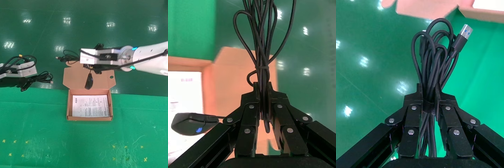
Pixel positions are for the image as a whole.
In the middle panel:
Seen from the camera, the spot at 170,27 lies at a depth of 0.378 metres.
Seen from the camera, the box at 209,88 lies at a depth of 0.421 metres.
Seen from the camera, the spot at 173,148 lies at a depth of 0.355 metres.
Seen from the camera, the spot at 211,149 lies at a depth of 0.080 metres.
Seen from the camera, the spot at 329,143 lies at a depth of 0.080 metres.
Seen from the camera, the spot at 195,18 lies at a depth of 0.428 metres.
